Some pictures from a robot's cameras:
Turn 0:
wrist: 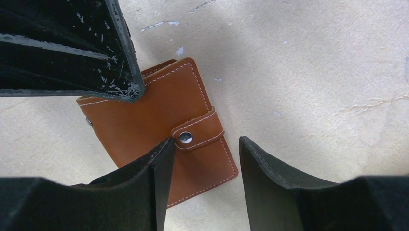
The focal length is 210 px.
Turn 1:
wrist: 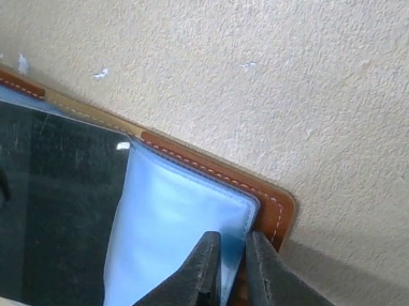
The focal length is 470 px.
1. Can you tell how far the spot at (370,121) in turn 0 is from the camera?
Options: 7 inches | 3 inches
7 inches
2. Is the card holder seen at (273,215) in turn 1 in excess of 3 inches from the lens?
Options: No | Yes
Yes
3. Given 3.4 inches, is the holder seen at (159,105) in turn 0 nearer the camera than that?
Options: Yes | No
No
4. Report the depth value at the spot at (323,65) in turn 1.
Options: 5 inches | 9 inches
5 inches
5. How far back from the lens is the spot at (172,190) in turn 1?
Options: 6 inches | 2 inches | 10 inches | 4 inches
6 inches
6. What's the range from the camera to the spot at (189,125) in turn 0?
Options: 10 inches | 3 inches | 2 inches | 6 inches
6 inches
